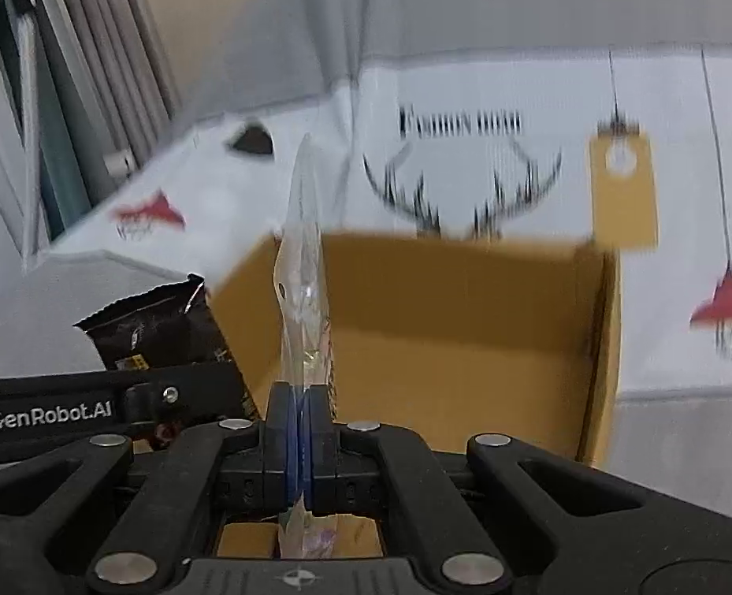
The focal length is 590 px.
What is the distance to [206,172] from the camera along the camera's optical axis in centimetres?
56.0

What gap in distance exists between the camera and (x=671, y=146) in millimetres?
473

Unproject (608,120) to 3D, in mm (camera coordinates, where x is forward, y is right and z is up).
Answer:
(495, 227, 158)

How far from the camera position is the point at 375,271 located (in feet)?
1.55

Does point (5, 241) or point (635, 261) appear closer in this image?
point (635, 261)

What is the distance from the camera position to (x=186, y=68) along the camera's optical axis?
1022 millimetres

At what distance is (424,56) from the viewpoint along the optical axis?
56.2cm

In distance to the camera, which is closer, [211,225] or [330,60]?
[211,225]

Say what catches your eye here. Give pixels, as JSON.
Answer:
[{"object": "clear plastic candy bag", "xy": [302, 268]}]

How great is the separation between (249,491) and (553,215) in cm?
46.4

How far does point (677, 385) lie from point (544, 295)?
14.0 cm

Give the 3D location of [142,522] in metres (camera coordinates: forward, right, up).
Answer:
(0.066, -0.027, -0.028)

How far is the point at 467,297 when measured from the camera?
451 mm

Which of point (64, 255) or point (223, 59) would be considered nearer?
point (64, 255)

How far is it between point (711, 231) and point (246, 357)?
41.3 cm

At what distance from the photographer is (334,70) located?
62.0 centimetres

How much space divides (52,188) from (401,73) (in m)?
0.61

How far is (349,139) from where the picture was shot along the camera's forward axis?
59.2cm
